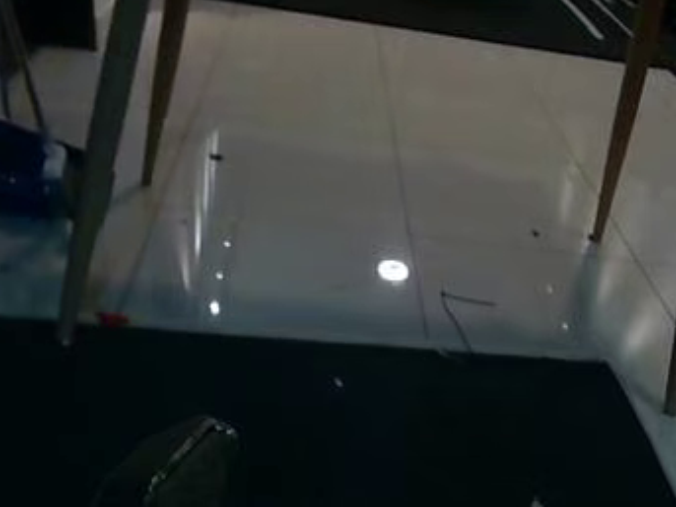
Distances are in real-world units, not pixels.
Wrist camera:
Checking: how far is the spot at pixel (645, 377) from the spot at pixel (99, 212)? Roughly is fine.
Around 96 cm, point to point.

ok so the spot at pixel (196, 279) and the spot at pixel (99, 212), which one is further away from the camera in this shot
The spot at pixel (196, 279) lies farther out.

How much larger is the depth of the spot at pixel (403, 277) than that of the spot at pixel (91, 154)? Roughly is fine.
The spot at pixel (403, 277) sits 39 cm further back.

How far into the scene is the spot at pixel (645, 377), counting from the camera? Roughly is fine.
I'd estimate 140 cm.

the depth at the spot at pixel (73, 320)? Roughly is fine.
Approximately 130 cm.

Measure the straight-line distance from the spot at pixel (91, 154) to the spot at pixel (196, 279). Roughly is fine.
I get 36 cm.

